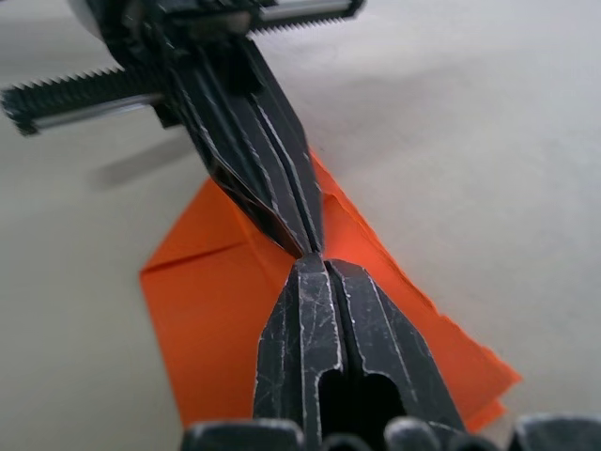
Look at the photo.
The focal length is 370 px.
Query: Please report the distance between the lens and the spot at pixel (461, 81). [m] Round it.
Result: About 0.20 m
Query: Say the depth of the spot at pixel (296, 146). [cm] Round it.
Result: About 11 cm
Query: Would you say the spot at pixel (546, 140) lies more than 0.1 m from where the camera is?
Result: Yes
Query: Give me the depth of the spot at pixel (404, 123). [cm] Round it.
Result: About 18 cm
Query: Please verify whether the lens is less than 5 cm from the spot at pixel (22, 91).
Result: No
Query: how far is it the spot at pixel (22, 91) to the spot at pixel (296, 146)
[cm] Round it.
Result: About 8 cm
